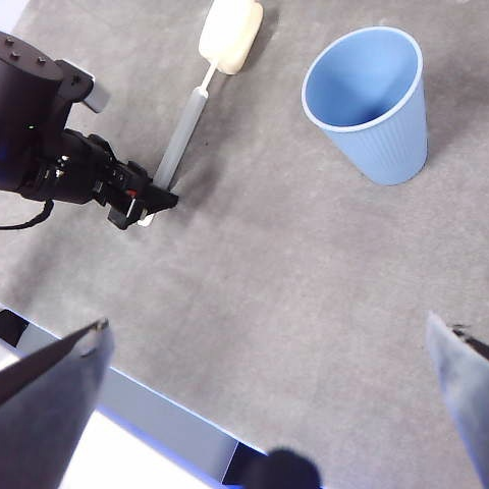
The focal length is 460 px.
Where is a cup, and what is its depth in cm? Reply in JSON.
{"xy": [363, 86], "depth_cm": 36.5}
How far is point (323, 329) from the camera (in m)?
0.378
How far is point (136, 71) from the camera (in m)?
0.608
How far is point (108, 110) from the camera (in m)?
0.605
